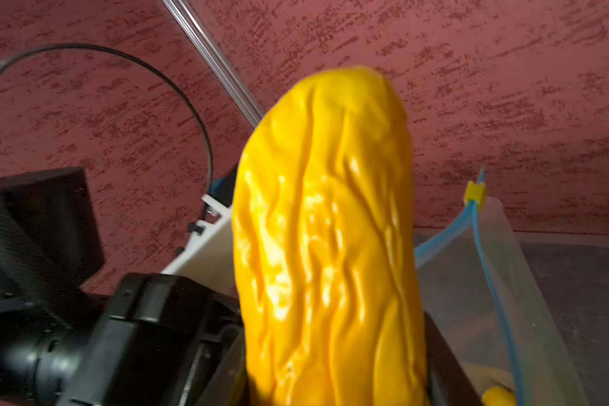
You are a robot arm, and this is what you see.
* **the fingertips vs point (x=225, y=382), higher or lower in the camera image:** higher
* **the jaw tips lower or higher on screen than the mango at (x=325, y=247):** lower
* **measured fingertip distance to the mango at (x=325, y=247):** 1.6 inches
